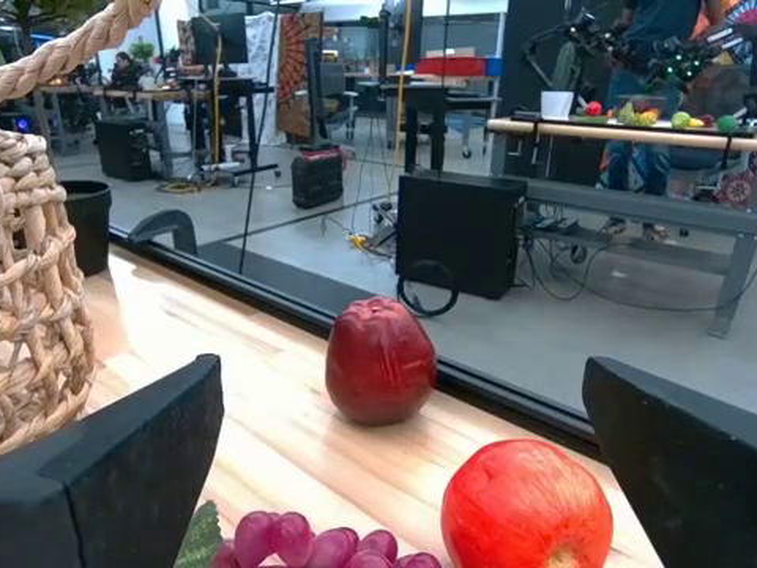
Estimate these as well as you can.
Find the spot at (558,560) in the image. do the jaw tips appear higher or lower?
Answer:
In the image, the jaw tips appear higher than the spot at (558,560).
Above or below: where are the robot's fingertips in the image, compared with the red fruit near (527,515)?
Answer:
The robot's fingertips appear above the red fruit near (527,515) in the image.
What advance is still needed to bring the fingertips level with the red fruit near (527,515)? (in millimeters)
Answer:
Close to 75 millimeters.
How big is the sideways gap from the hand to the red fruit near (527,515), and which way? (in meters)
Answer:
Something like 0.060 meters to the right.
